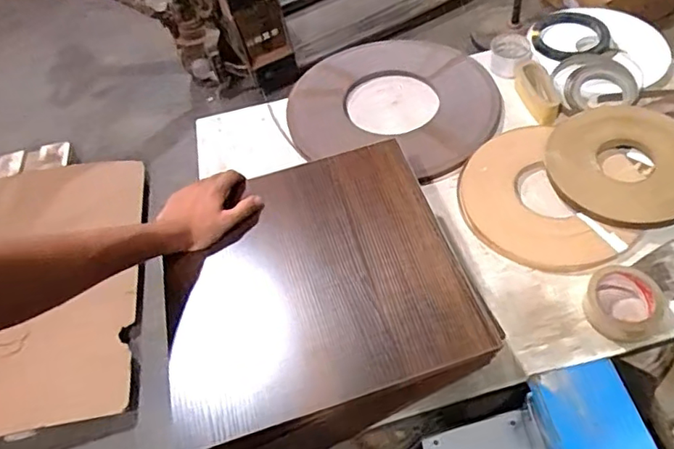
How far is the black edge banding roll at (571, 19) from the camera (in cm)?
121.5
